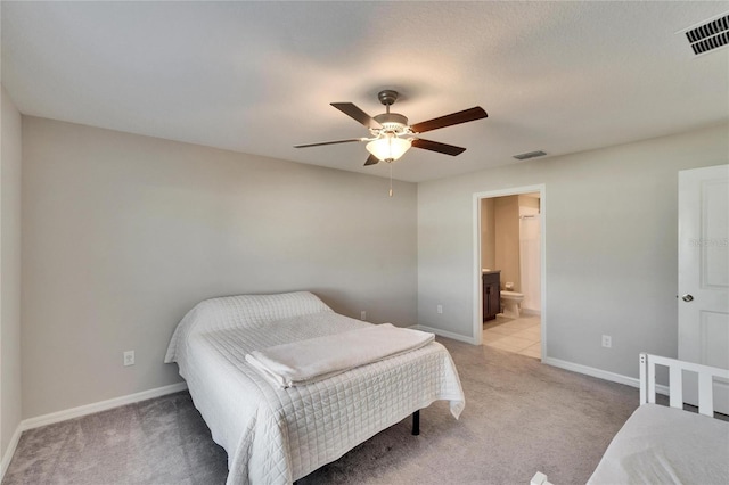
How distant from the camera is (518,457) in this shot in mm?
2148

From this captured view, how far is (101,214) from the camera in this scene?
9.14 ft

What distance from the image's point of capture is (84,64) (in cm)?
182

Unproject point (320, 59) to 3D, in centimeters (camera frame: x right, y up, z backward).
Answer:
(-23, 96, -178)

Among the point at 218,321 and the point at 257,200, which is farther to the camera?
the point at 257,200

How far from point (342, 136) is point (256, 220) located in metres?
1.36

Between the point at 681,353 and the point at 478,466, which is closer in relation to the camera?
the point at 478,466

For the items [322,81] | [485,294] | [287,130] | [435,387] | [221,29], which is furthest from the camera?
[485,294]

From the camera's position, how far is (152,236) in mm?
3004

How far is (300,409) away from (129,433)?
1.63 meters

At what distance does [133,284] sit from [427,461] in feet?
8.91

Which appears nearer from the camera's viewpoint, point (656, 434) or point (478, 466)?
point (656, 434)

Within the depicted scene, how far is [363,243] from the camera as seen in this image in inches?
181

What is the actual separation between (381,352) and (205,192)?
2338 millimetres

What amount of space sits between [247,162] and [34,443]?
9.01 ft

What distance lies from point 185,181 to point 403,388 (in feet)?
8.75

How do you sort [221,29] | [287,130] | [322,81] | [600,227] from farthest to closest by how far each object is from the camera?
[600,227] > [287,130] > [322,81] > [221,29]

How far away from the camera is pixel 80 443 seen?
230cm

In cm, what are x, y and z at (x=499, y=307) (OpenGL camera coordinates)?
(240, -117, -600)

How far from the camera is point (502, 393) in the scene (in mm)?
3066

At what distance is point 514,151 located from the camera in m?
3.54

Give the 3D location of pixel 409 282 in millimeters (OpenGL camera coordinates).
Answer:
(688, -619, -5160)

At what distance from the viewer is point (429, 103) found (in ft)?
7.59
